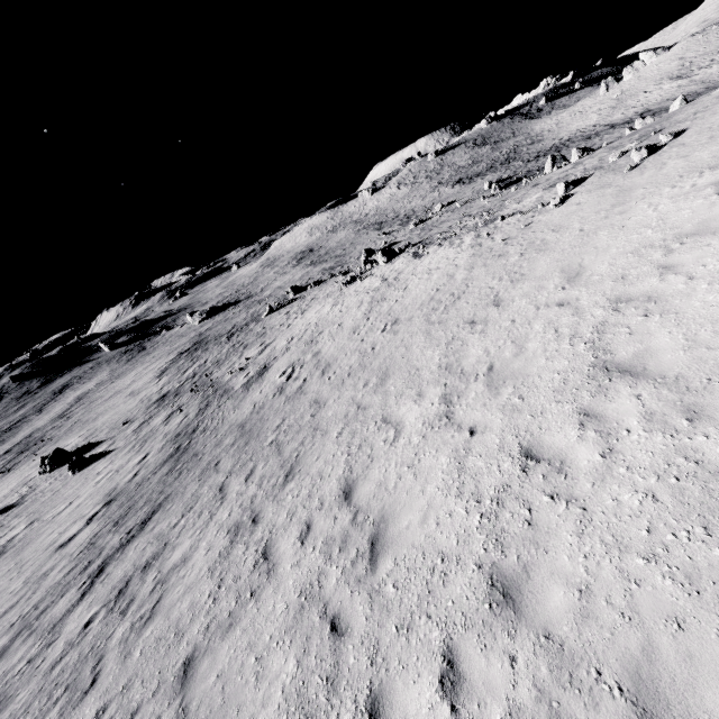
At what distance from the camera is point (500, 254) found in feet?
46.0

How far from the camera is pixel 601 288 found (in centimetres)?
834

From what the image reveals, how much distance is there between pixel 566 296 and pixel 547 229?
18.1ft

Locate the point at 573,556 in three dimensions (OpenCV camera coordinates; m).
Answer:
(2.68, 2.47, 4.50)

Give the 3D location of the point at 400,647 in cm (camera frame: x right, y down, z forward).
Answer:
(55, 389, 485)

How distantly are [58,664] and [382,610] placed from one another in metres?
8.44

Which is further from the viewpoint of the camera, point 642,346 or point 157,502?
point 157,502

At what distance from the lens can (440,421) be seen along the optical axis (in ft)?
26.6

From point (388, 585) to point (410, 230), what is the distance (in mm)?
48828

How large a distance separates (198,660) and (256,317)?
137ft

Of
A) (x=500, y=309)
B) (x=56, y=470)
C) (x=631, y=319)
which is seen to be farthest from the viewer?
(x=56, y=470)

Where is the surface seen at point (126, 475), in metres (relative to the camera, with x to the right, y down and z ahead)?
(-10.86, 5.42, 16.75)

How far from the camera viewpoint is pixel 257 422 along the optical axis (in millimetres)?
14328

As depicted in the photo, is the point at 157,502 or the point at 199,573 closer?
the point at 199,573

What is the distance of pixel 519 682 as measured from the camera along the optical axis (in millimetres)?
3871

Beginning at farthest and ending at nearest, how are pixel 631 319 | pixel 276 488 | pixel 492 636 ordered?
1. pixel 276 488
2. pixel 631 319
3. pixel 492 636

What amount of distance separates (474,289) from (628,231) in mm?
4637

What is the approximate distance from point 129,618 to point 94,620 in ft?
4.59

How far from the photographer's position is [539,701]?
3668 millimetres

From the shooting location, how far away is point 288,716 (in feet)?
16.2

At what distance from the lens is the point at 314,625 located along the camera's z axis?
5.83 meters

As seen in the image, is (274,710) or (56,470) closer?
(274,710)

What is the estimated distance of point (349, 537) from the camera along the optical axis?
6.91 metres
